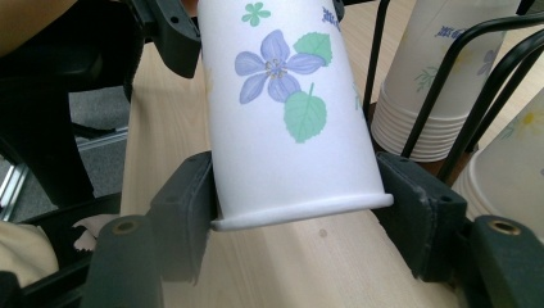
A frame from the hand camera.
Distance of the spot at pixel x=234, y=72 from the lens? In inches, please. 2.8in.
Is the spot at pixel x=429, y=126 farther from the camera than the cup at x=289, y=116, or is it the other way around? The spot at pixel x=429, y=126.
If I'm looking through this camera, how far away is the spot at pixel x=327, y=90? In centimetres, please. 6.7cm.
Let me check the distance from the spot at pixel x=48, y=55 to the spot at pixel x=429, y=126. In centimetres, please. 38.0cm.
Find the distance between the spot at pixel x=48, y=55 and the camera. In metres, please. 0.299m.
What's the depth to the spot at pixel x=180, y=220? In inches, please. 2.3in.
